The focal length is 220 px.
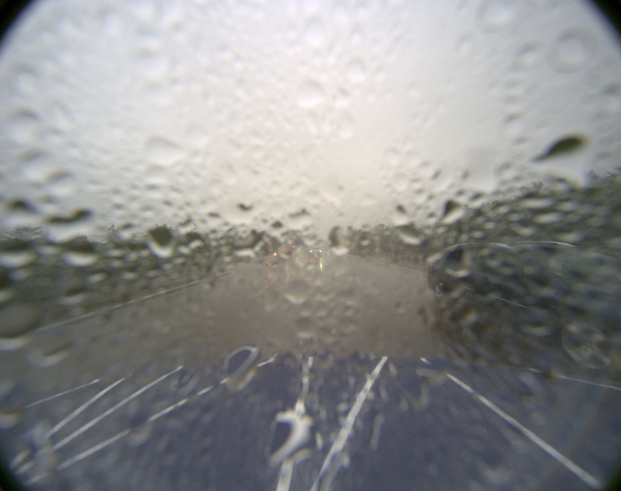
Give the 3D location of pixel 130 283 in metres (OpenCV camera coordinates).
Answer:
(-9.21, 1.81, 11.11)

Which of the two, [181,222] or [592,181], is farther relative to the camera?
[181,222]

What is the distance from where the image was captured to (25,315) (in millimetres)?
6371

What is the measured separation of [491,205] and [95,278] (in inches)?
1953

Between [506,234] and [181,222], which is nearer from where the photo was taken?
[506,234]

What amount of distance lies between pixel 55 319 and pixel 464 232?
1967 inches

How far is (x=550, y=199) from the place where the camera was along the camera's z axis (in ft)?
92.2

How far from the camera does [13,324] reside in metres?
5.58

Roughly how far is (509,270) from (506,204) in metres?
39.9

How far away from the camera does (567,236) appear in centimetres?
2401

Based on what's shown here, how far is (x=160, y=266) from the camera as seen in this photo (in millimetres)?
13559

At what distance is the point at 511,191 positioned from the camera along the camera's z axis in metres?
33.0

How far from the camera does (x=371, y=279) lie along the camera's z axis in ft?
33.0

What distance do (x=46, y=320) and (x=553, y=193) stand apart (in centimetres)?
4637

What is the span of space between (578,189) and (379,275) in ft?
111

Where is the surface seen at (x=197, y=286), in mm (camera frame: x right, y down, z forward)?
(-5126, 1713, 9786)

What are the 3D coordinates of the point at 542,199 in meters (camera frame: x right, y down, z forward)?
(30.70, -6.43, 29.02)

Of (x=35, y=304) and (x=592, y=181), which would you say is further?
(x=592, y=181)

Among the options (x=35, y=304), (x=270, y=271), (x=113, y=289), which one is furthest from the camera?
(x=270, y=271)

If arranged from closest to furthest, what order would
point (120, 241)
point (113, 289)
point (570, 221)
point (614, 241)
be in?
point (113, 289) < point (614, 241) < point (570, 221) < point (120, 241)

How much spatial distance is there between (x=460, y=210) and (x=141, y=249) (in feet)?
191

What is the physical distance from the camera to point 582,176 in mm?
27532

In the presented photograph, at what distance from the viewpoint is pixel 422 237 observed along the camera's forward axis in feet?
183
